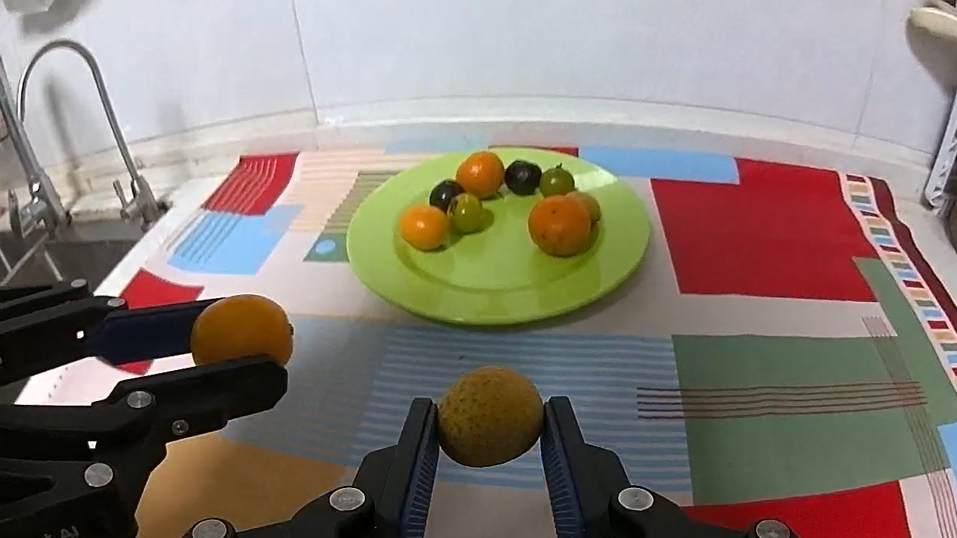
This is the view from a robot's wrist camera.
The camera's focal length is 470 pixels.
Q1. gripper aperture needed for the tan fruit near (489, 422), in centimeters? Digits only.
A1. 2.5

Q2. Next, the distance between the lime-green plate near (492, 275) and the orange near (237, 327). Report lengths in centimeters. Digits only.
A2. 20.1

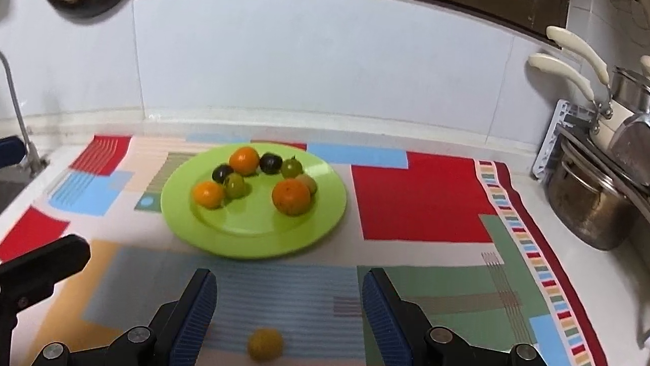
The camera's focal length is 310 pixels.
Q3. gripper aperture needed for the orange near (291, 195), in centimeters? Digits only.
A3. 4.2

Q4. Next, the distance between the orange near (291, 195) and the lime-green plate near (241, 229). Report lengths in centimeters. Digits only.
A4. 6.6

